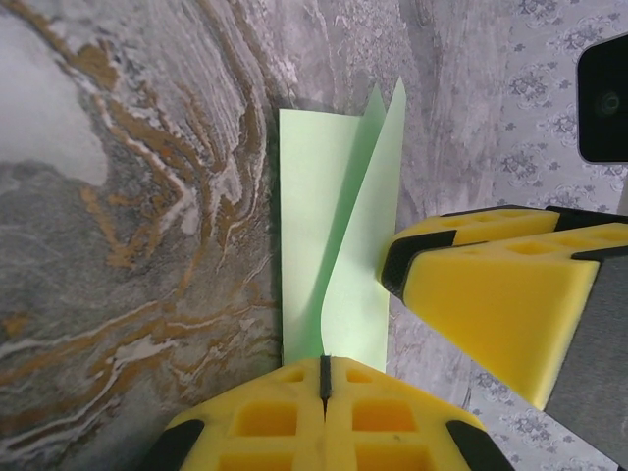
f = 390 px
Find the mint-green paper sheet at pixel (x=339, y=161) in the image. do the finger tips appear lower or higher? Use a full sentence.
In the image, the finger tips appear lower than the mint-green paper sheet at pixel (x=339, y=161).
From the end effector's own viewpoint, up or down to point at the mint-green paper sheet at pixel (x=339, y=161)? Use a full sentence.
Seen from the hand camera, aiming at the mint-green paper sheet calls for a shift up.
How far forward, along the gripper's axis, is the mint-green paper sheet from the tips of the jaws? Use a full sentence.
The along-axis distance from the fingertips to the mint-green paper sheet works out to 1.5 in.
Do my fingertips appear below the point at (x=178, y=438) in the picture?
No.
